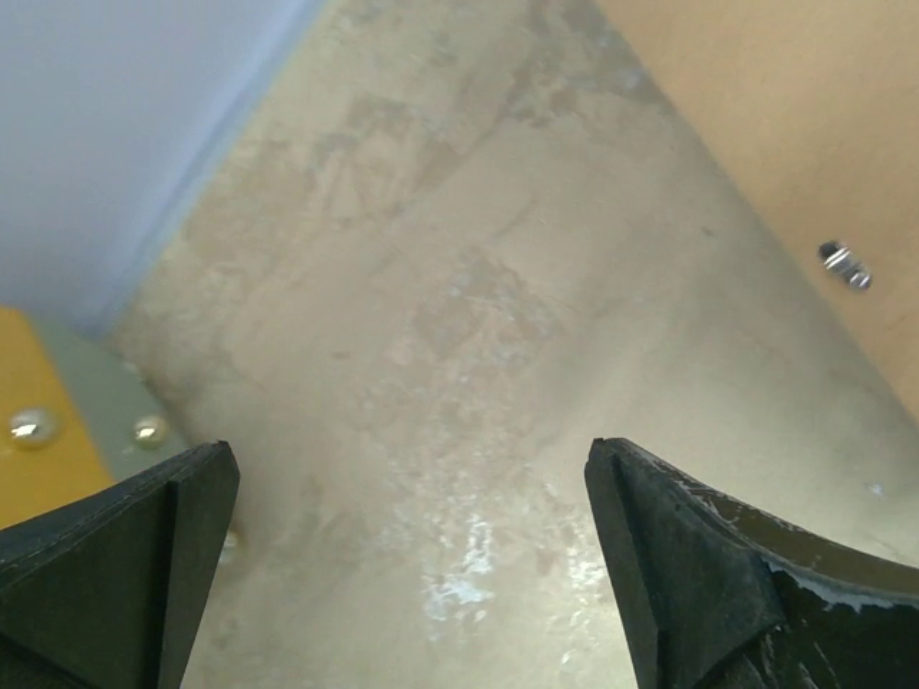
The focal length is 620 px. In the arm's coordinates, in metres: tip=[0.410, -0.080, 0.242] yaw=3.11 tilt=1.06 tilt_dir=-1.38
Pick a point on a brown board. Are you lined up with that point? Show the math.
Brown board: at (860, 104)
Where the gripper would land if lowered straight down: (575, 461)
Offset right in the picture ≈ 0.124 m
Offset up in the picture ≈ 0.117 m
Picture right, in the arm's axes = (cos(yaw), sin(yaw)) = (cos(3.11), sin(3.11)) = (-1.000, 0.032)
Picture up, in the arm's axes = (-sin(yaw), cos(yaw)) = (-0.032, -1.000)
Move = offset right · picture right + offset up · picture up = 0.124 · (-1.000, 0.032) + 0.117 · (-0.032, -1.000) = (-0.128, -0.113) m
New position = tip + move = (0.410, -0.080) + (-0.128, -0.113) = (0.282, -0.193) m
Length of the move = √((-0.128)² + (-0.113)²) = 0.171 m
Lined up (within 0.02 m)? 0.171 ≥ 0.02, so no
